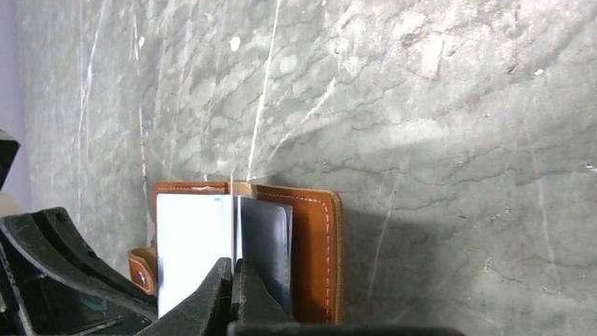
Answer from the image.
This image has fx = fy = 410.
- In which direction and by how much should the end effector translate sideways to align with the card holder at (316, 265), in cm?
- Looks like 2.7 cm right.
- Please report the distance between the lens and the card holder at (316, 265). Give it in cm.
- 13.5 cm or so.
